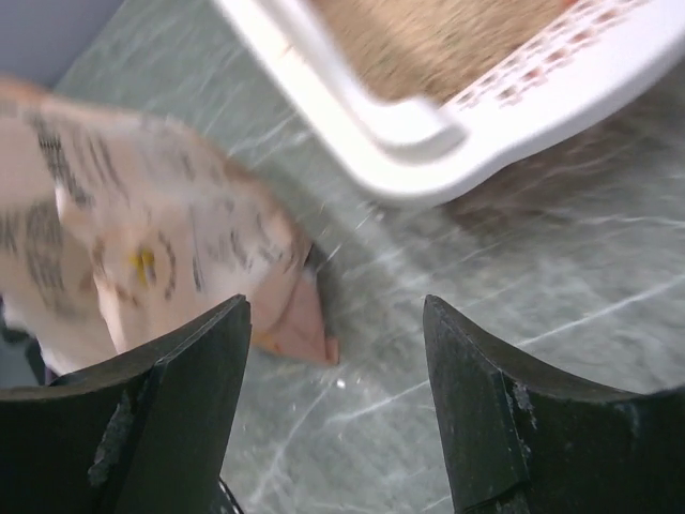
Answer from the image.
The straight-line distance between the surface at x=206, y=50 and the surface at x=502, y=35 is 33.8 centimeters.
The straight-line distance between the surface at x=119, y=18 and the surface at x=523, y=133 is 60.3 centimeters.
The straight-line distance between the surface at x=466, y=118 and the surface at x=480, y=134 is 1.3 centimeters.
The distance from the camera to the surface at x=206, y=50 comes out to 49.4 centimeters.
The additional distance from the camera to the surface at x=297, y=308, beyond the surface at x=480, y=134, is 10.1 centimeters.
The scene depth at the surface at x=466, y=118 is 23.3 centimeters.
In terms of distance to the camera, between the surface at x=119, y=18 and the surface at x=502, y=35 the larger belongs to the surface at x=119, y=18.
